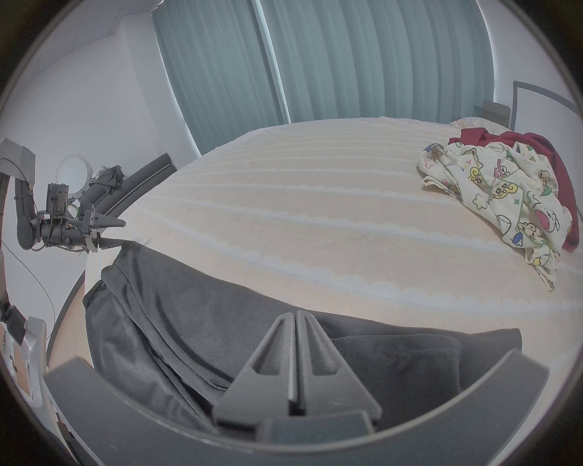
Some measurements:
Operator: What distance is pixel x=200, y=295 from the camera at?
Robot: Approximately 14.0 centimetres.
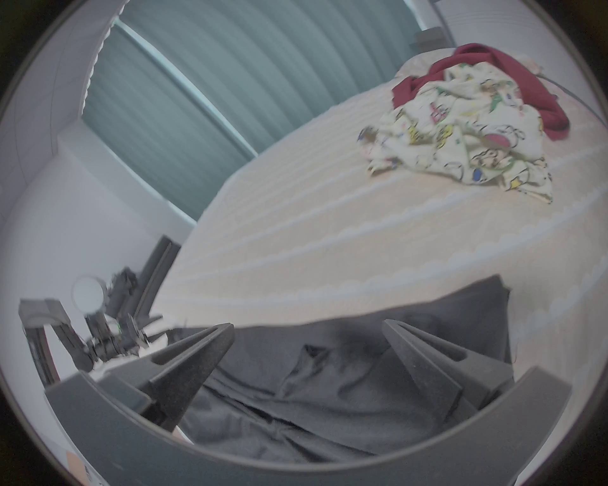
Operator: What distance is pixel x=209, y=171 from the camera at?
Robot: Approximately 157.3 centimetres.
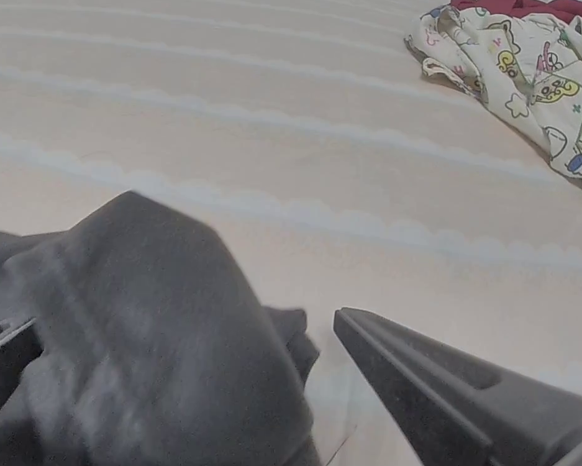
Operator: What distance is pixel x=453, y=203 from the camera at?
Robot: Approximately 20.7 centimetres.
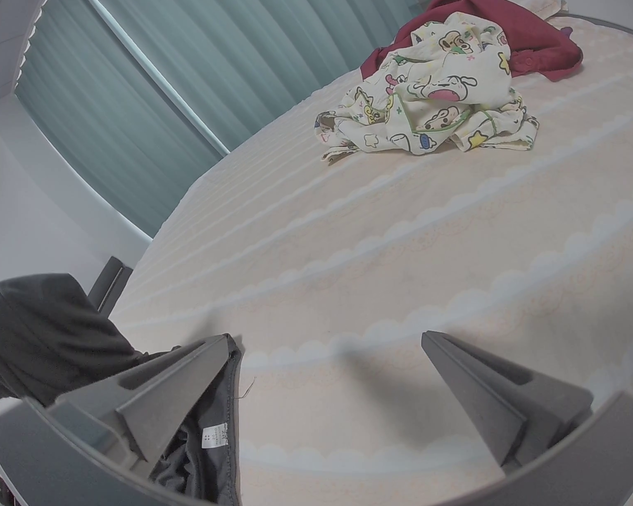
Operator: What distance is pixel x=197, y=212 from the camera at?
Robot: Approximately 67.6 centimetres.
